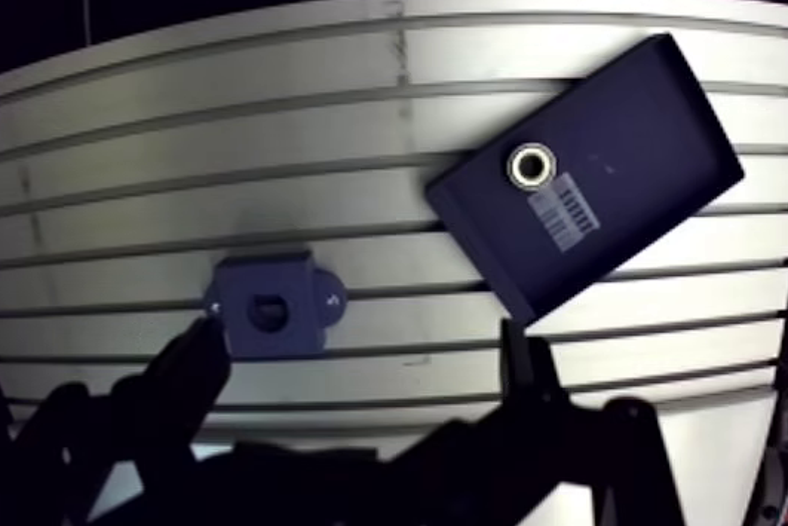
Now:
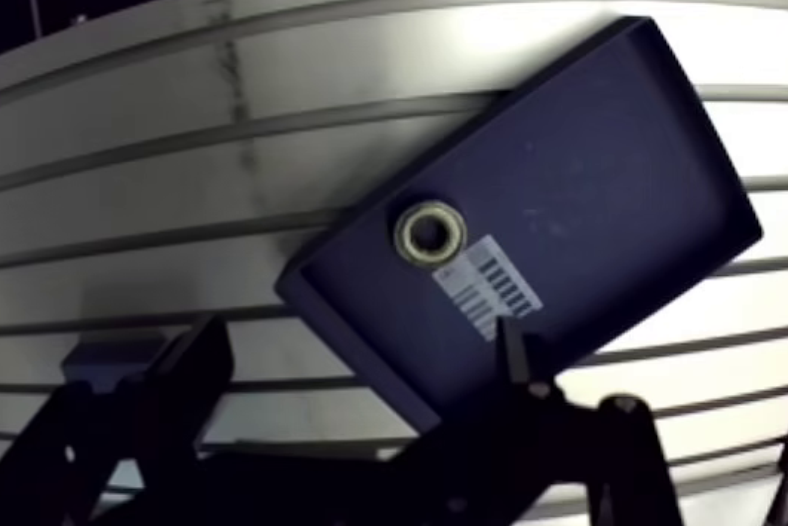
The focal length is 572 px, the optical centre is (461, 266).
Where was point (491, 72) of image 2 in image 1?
[571, 66]
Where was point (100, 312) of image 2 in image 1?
[254, 228]
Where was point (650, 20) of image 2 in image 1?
[669, 35]
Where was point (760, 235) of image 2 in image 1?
[742, 176]
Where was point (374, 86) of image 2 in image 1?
[497, 69]
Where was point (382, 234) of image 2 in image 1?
[497, 164]
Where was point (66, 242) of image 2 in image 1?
[237, 168]
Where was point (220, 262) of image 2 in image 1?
[371, 187]
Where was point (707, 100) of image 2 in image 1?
[703, 92]
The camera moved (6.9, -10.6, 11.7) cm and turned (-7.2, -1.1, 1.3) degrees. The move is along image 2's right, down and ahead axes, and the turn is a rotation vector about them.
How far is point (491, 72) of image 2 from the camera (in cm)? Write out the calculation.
In image 1: (571, 66)
Lens distortion: too large to triangulate
Depth ≈ 24.9 cm
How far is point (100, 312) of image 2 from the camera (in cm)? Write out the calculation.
In image 1: (254, 228)
Lens distortion: too large to triangulate
Depth ≈ 29.6 cm
